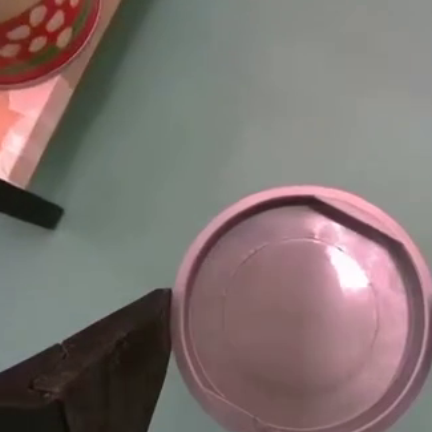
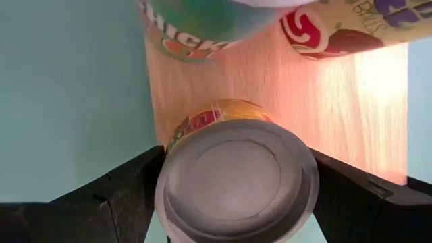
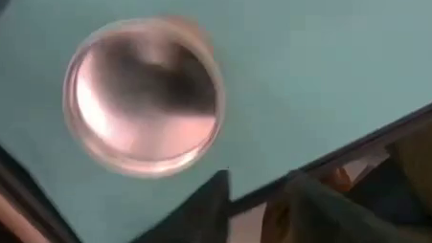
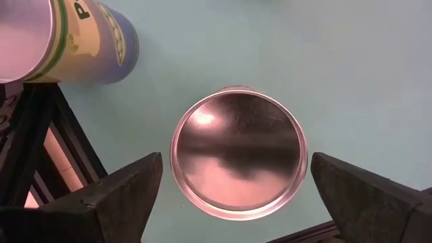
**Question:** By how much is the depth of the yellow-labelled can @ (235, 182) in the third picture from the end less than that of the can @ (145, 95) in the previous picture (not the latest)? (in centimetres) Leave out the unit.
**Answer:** 3.7

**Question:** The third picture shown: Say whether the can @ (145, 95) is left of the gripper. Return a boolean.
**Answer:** true

